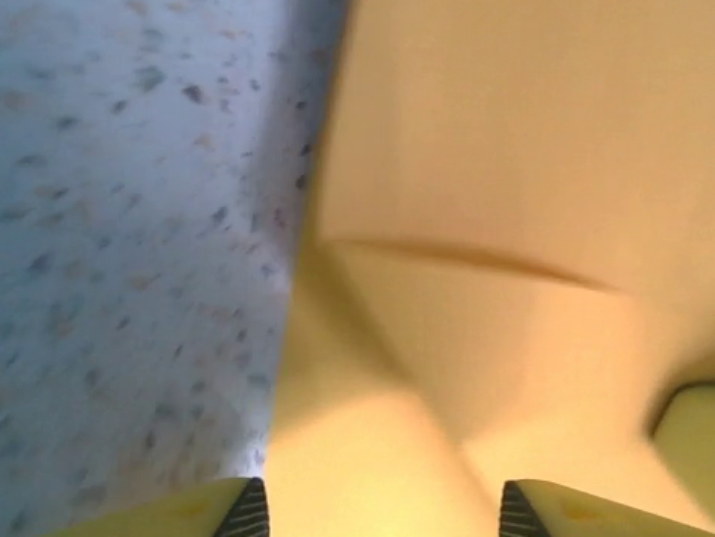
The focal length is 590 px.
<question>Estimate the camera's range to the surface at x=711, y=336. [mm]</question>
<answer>The depth of the surface at x=711, y=336 is 102 millimeters.</answer>
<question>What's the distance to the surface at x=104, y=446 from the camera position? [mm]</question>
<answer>Looking through the camera, the surface at x=104, y=446 is about 84 millimeters away.</answer>
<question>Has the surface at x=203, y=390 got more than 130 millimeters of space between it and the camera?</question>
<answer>Nope</answer>
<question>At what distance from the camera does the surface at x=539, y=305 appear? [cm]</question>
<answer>The distance between the lens and the surface at x=539, y=305 is 10.0 centimeters.</answer>
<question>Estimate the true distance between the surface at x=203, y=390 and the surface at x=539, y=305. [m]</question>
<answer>The 3D distance between the surface at x=203, y=390 and the surface at x=539, y=305 comes to 0.057 meters.</answer>
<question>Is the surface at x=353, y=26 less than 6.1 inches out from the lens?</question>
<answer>Yep</answer>
